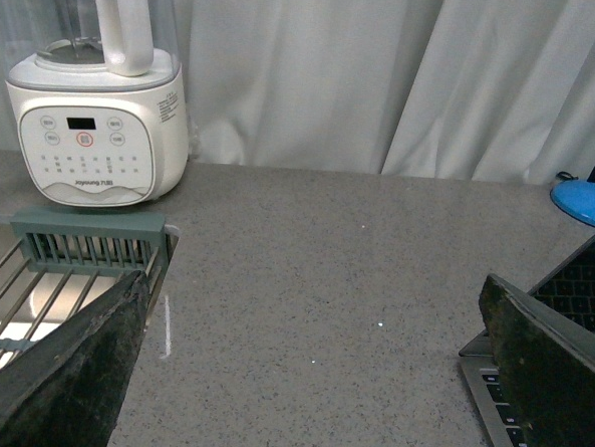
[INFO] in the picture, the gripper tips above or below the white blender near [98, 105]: Below.
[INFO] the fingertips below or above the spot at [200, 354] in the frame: Above.
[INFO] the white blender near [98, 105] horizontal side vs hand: Left.
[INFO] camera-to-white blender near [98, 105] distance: 17.4 inches.
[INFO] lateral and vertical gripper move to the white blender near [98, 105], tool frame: 8.0 inches to the left and 2.1 inches down.
